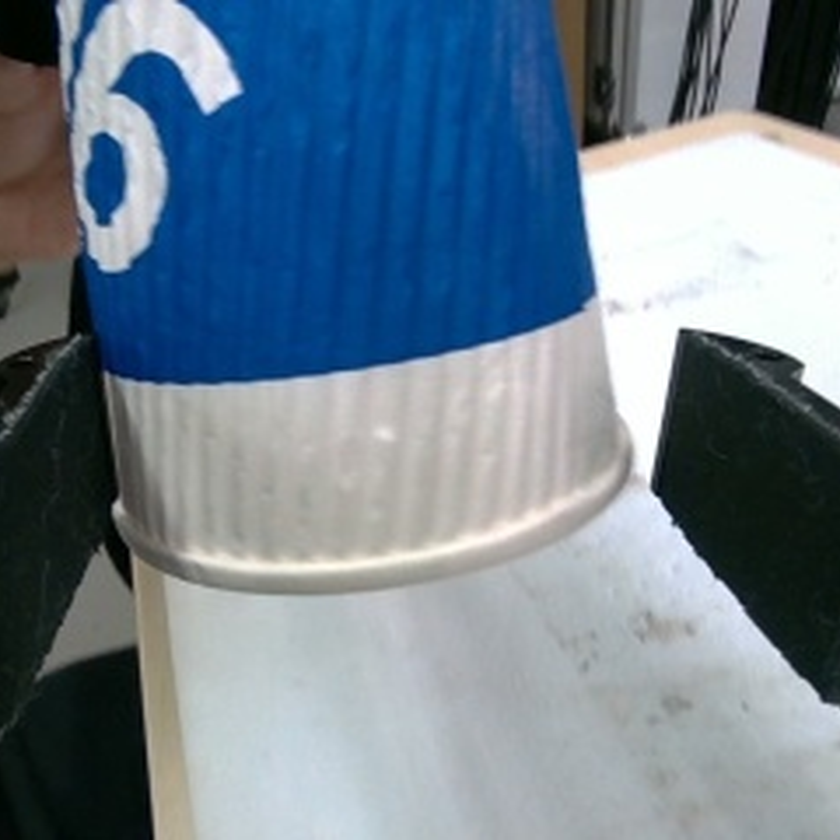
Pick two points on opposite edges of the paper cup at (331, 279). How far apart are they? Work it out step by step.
Physical span ≈ 6.6 cm
Edge pixels: (91, 310), (587, 248)
Span in the image = √((587 - 91)² + (310 - 248)²) = 500 px
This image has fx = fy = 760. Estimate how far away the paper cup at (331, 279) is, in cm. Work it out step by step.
Distance from the camera = focal length × physical span / span in the image = 760 × 6.6 / 500 = 10.0 cm
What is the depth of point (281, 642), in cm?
30.2
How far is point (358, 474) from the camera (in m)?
0.098
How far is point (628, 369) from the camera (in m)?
0.399
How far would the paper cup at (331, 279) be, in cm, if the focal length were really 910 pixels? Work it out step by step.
Distance from the camera = focal length × physical span / span in the image = 910 × 6.6 / 500 = 12.0 cm
